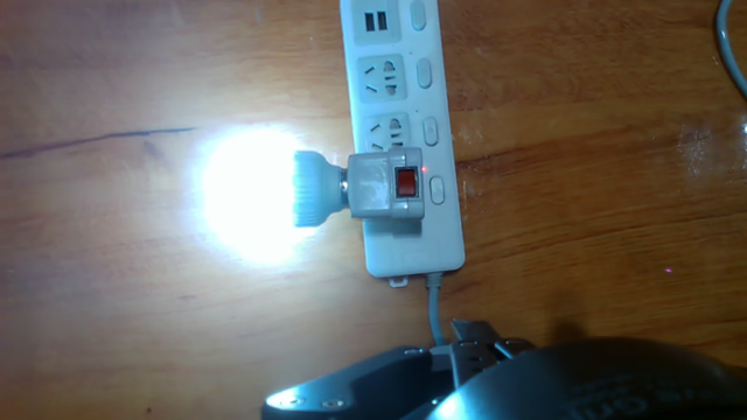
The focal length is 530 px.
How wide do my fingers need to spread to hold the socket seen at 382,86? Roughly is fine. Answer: ~3 centimeters
